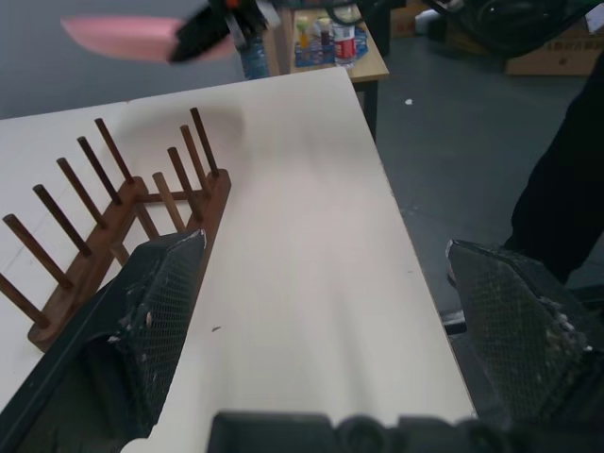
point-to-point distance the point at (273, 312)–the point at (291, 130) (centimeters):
27
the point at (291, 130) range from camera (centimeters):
47
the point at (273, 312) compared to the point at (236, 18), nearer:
point at (273, 312)
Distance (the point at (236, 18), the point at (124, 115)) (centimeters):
32
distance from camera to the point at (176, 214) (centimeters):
29
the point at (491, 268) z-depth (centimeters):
8
